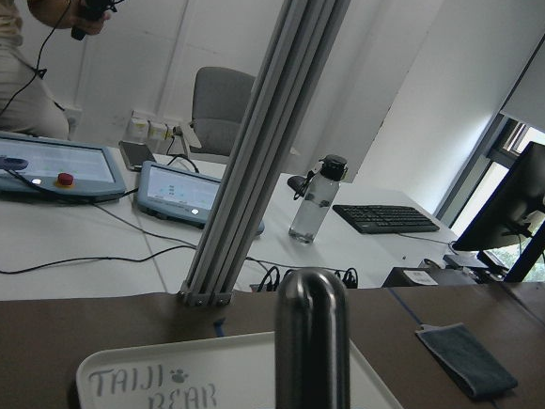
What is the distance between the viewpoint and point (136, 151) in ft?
3.94

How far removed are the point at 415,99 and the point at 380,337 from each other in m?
1.94

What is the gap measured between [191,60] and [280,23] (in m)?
2.12

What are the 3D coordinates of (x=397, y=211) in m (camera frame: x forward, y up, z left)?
(1.549, -0.023, -0.447)

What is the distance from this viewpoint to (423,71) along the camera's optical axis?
2.29 metres

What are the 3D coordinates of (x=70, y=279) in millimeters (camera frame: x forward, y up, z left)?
(715, -122, 326)

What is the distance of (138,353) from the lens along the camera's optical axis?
49.8 cm

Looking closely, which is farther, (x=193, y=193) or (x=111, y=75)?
(x=111, y=75)

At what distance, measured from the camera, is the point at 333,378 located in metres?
0.11

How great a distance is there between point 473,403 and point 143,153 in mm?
963

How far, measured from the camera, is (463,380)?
0.67m

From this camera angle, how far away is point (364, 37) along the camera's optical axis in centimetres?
244.0

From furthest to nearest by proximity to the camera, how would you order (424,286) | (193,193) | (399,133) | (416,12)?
(399,133) → (416,12) → (193,193) → (424,286)

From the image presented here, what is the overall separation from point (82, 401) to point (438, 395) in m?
0.49

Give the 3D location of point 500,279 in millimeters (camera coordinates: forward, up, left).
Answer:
(1295, -225, -683)

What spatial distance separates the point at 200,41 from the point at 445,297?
1.99 metres

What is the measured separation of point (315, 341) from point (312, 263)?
93.8cm

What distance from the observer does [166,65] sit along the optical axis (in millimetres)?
2387

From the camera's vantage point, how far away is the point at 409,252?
130.8 centimetres

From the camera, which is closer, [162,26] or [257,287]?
[257,287]

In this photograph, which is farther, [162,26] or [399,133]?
[399,133]

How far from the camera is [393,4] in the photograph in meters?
2.31

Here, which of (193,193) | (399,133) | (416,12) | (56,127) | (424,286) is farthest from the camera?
(399,133)
